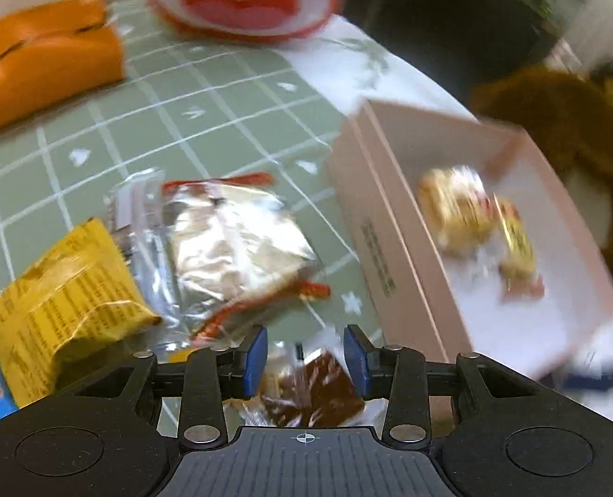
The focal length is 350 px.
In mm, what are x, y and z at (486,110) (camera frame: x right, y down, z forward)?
(368, -281, 605)

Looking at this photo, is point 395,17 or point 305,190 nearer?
point 305,190

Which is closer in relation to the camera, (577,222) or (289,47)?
(577,222)

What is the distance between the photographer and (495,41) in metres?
1.429

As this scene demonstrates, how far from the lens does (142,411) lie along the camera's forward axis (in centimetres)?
6.8

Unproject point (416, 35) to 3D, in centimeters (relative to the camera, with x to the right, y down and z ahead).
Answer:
(68.1, -131.7, 179.3)

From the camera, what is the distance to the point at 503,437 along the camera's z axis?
54mm

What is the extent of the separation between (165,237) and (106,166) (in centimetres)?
8.5

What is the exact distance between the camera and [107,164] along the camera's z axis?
21.4 cm

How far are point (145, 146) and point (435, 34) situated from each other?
208.5 centimetres

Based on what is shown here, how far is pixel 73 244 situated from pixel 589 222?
76.5 centimetres

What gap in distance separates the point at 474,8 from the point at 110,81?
77.71 inches

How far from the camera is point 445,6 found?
5.033ft

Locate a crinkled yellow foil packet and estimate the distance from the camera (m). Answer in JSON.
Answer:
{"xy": [66, 300], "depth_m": 0.133}

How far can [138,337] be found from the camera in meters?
0.166

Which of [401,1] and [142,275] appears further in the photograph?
[401,1]

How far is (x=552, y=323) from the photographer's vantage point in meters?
0.257

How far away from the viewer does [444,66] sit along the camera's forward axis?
1.764m
